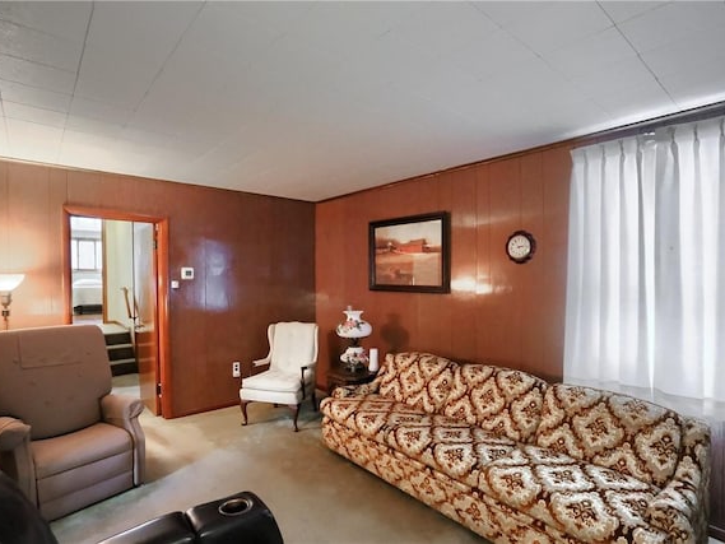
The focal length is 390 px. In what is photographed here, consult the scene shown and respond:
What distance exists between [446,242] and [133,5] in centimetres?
282

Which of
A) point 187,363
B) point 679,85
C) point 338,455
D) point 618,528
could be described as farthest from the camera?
point 187,363

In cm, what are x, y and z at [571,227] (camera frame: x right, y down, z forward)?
(149, -32, 275)

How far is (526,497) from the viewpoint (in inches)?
74.3

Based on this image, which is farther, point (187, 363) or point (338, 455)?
point (187, 363)

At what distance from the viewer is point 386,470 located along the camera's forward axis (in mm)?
2697

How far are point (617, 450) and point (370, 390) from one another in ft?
6.24

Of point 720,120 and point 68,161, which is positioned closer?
point 720,120

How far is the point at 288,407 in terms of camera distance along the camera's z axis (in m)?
3.84

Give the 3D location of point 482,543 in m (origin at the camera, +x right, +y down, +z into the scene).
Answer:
(0.67, 1.51, 2.16)

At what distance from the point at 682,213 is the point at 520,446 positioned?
1.70 metres

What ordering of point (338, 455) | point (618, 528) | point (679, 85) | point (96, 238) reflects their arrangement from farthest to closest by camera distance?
point (96, 238) → point (338, 455) → point (679, 85) → point (618, 528)

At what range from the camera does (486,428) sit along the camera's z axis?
2672 millimetres

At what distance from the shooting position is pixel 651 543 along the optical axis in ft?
4.98

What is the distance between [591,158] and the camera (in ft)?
8.71

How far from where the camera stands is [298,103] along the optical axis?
2.23 meters

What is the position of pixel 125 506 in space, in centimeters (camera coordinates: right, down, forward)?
(-152, 151, 254)

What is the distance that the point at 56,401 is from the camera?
2773 mm

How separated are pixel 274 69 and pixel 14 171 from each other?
288cm

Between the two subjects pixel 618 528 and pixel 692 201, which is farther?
pixel 692 201

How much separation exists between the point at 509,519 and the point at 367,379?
6.02 feet

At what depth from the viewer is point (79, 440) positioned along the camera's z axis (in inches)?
102

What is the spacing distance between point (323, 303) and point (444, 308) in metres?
1.93
